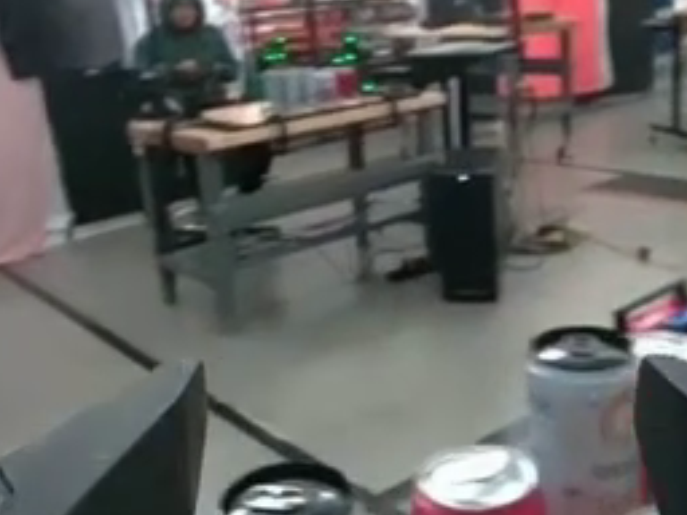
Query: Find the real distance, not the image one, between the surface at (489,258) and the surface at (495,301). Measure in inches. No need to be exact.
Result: Roughly 8 in in a straight line.
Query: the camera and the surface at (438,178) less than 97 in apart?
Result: No
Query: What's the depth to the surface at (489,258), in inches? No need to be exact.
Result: The depth is 143 in.
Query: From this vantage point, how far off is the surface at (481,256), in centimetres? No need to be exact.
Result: Estimated at 365 cm.
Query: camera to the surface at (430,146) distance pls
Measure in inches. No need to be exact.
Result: Roughly 165 in from the viewpoint.
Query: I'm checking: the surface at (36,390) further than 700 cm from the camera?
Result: No
